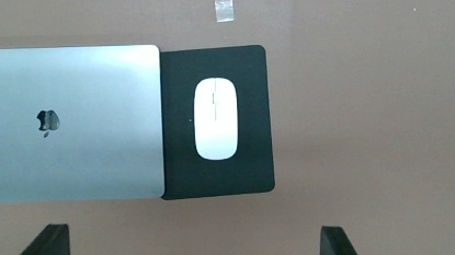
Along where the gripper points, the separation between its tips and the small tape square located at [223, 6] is 43.2 centimetres.
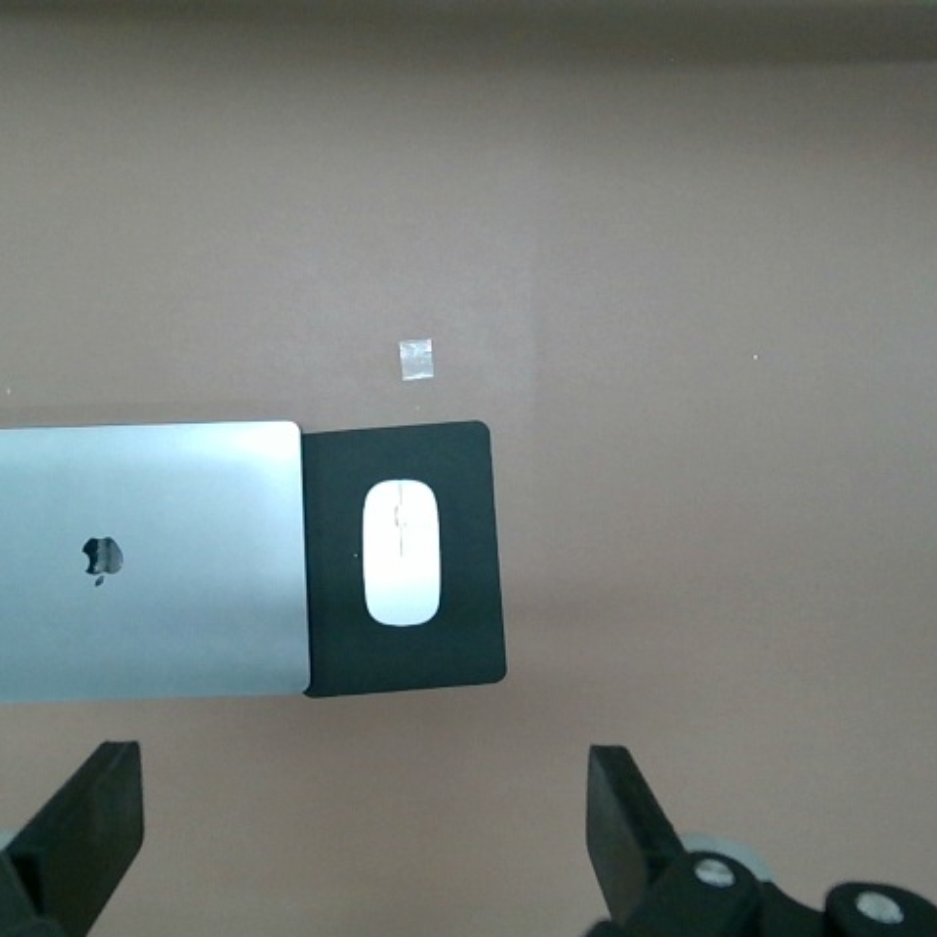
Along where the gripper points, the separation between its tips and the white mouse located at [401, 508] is 42.2 centimetres.
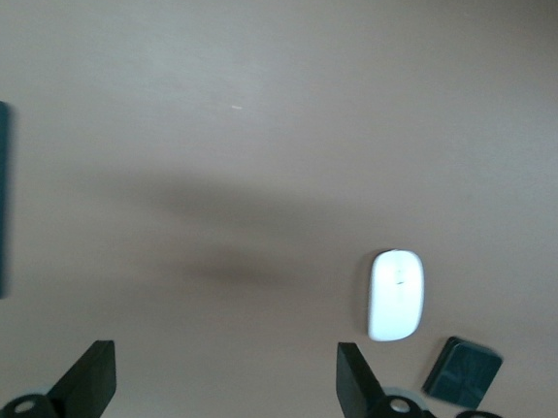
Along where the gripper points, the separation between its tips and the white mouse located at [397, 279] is 26.1 centimetres.
